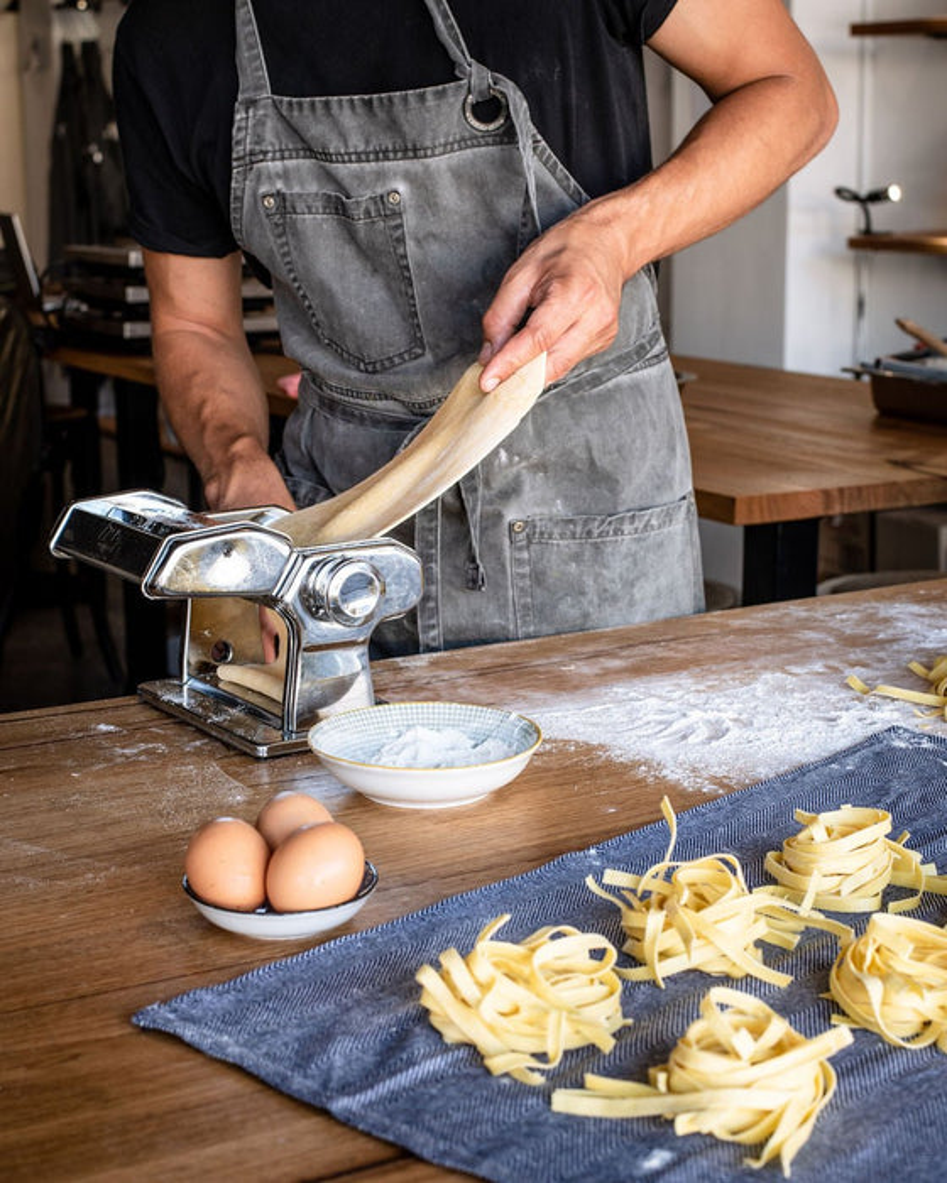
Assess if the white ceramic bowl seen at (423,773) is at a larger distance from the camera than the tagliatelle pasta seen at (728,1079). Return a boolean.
true
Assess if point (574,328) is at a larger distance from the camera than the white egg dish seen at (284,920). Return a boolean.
true
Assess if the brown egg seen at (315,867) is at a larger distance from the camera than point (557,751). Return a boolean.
false
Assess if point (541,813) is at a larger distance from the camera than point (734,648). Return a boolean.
false
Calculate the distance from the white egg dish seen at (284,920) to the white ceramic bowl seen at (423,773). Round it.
0.2 m
